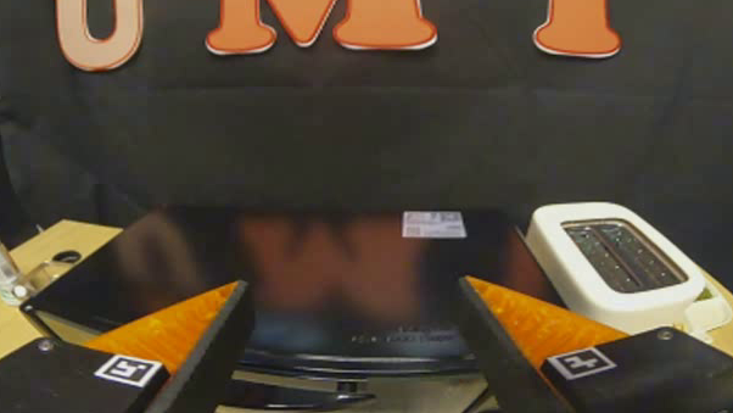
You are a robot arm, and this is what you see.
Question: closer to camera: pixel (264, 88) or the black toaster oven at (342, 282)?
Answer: The closer one is the black toaster oven at (342, 282).

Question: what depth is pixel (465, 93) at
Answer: I'd say 666 mm.

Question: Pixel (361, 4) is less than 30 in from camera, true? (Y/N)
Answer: Y

